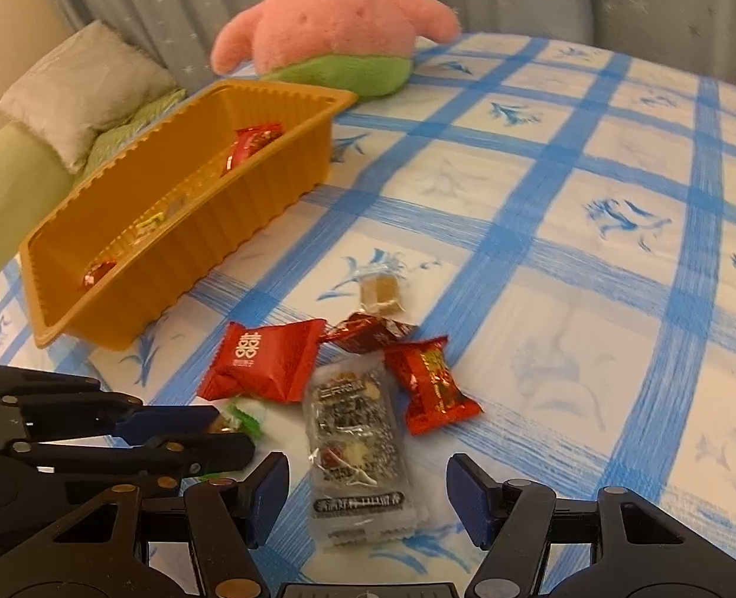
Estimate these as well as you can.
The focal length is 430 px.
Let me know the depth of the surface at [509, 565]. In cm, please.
Depth: 5.9 cm.
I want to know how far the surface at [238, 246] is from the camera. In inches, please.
Approximately 12.6 in.
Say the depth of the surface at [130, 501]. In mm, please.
Close to 74 mm.
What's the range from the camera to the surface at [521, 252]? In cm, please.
Close to 24.8 cm.
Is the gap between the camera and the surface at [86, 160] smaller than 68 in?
Yes.
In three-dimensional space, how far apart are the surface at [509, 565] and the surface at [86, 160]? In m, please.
Straight line: 1.285 m.
